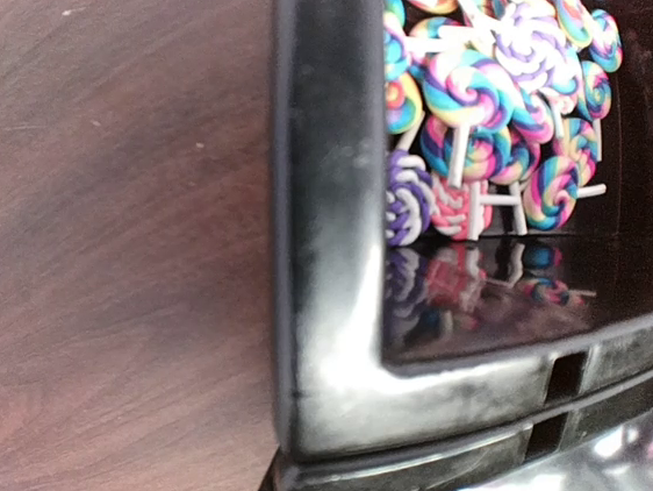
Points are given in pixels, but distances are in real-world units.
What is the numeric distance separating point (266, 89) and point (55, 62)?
94mm

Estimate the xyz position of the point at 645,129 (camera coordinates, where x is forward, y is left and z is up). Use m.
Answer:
(0.123, -0.135, 0.049)

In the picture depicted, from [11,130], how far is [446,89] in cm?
17.1

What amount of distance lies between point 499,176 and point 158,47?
0.423 ft

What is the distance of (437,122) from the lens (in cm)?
10.2

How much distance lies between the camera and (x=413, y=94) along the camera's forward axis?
99 mm

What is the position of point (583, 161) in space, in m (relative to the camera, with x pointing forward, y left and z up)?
(0.119, -0.093, 0.031)

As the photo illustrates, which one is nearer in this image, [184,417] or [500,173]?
[500,173]

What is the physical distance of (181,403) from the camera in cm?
14.6

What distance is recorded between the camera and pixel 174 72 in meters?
0.128

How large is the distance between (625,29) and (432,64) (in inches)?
4.39

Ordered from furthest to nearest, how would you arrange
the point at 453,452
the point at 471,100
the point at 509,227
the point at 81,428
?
the point at 81,428 → the point at 509,227 → the point at 471,100 → the point at 453,452

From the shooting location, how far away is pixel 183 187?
134 mm

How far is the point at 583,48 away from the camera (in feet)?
0.367

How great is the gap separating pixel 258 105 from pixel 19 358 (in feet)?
0.520

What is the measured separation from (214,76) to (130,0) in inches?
2.08

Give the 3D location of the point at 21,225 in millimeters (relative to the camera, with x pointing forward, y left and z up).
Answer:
(132, 130, 9)

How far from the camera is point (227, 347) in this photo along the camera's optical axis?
143 millimetres

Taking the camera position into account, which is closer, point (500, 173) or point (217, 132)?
point (500, 173)

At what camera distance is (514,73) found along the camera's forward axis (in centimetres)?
10.1

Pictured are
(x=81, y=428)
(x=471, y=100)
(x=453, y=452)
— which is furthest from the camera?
(x=81, y=428)

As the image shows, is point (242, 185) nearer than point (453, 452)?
No

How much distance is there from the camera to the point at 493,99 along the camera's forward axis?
10.0cm
